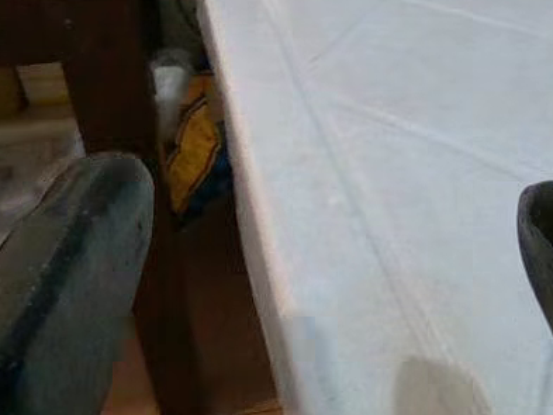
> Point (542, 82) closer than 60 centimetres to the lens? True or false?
true
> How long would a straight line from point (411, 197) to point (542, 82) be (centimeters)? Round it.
Roughly 10 centimetres.
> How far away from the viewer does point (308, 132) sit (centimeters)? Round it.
Its depth is about 20 centimetres.
